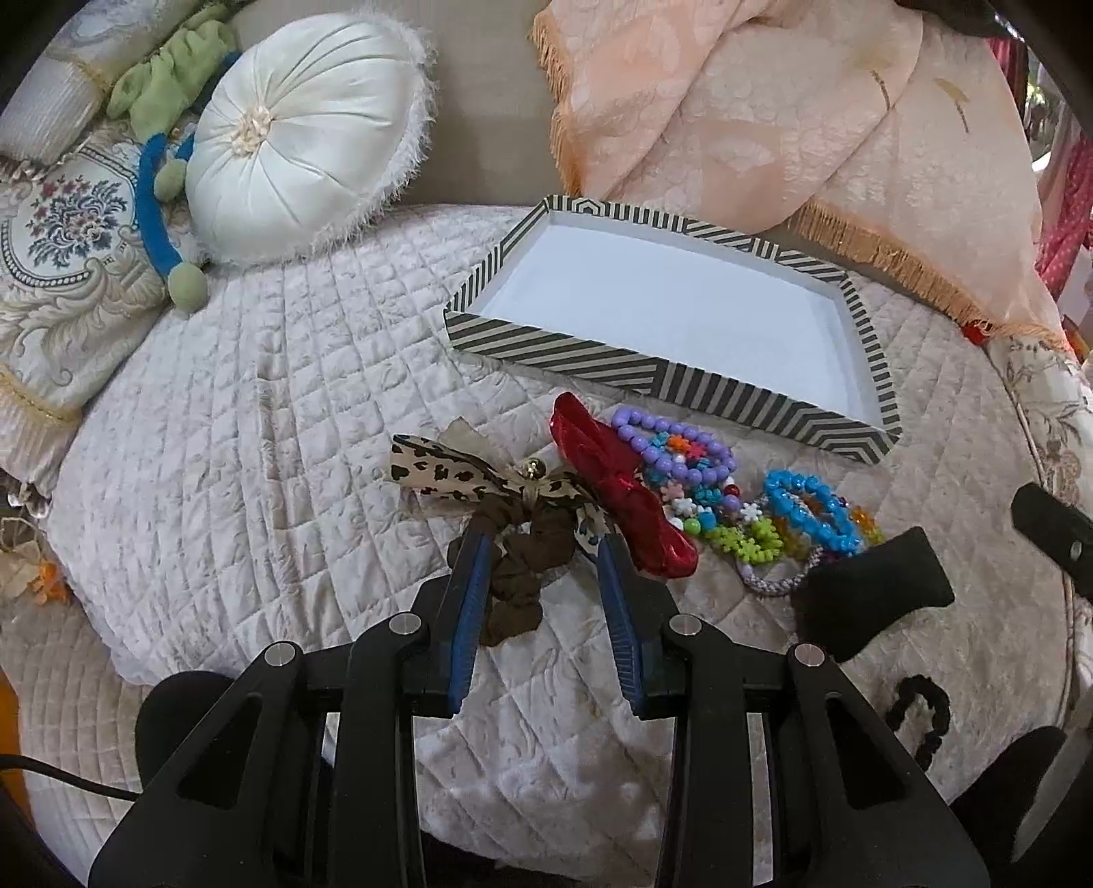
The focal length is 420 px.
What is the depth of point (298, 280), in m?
0.383
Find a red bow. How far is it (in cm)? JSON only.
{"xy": [589, 445], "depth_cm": 18.4}
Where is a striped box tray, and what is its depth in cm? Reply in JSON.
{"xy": [677, 309], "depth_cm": 32.4}
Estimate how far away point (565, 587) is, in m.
0.197
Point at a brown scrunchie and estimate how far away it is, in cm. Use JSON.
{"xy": [540, 550], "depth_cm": 19.0}
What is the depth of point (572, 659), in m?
0.176
